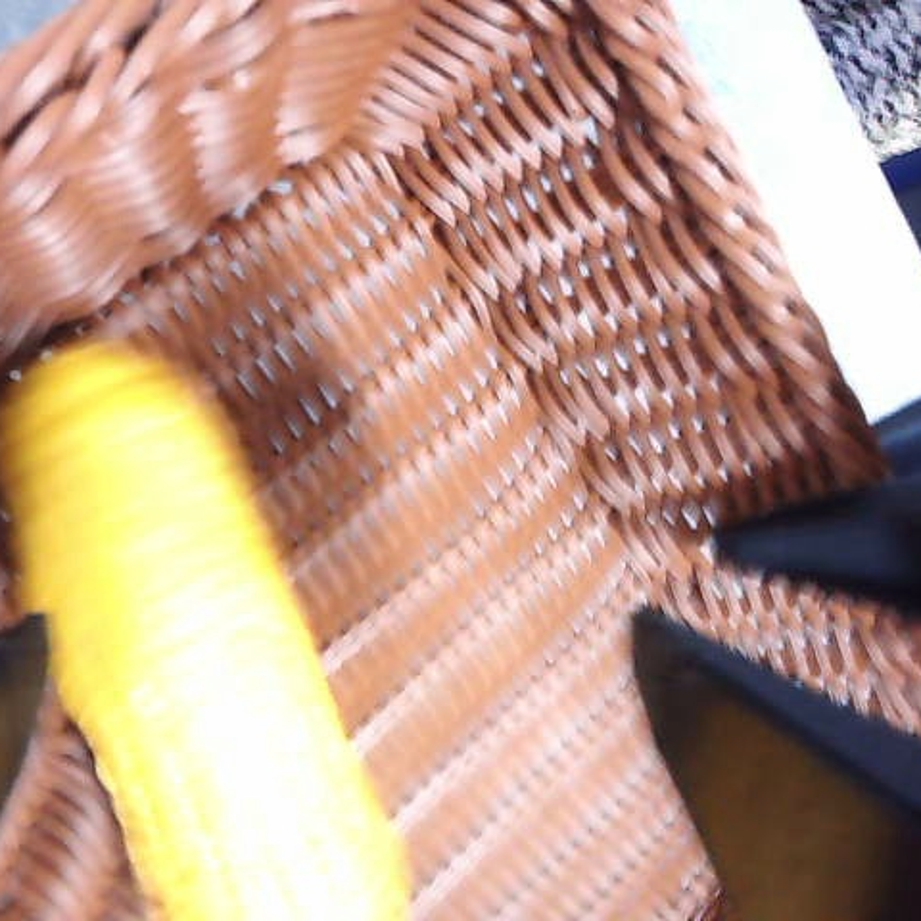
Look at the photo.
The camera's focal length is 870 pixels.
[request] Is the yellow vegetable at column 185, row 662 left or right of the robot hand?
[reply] left
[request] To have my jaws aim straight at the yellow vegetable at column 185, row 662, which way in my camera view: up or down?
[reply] down
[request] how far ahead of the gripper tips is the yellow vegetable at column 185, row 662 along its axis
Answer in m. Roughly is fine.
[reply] 0.06
